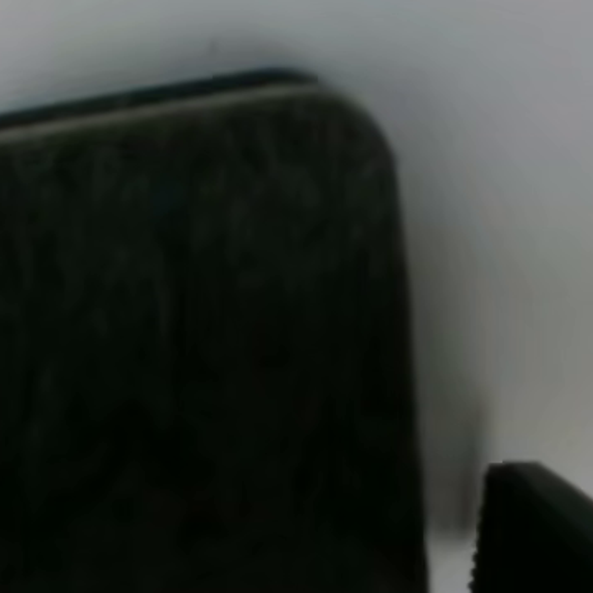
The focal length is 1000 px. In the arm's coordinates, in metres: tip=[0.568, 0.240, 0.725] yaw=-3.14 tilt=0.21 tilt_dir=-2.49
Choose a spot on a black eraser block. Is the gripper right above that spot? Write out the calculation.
Black eraser block: at (160, 384)
Going straight down, the gripper lands at: (196, 501)
Offset right in the image ≈ -0.007 m
Offset up in the image ≈ 0.021 m
Image right, in the arm's axes = (cos(yaw), sin(yaw)) = (cos(-3.14), sin(-3.14)) = (-1.000, -0.002)
Image up, in the arm's axes = (-sin(yaw), cos(yaw)) = (0.002, -1.000)
Move = offset right × image right + offset up × image up = -0.007 × (-1.000, -0.002) + 0.021 × (0.002, -1.000) = (0.007, -0.021) m
New position = tip + move = (0.568, 0.240) + (0.007, -0.021) = (0.575, 0.219) m
Distance to move = √(0.007² + (-0.021)²) = 0.022 m
Lined up (within 0.02 m)? 0.022 ≥ 0.02, so no
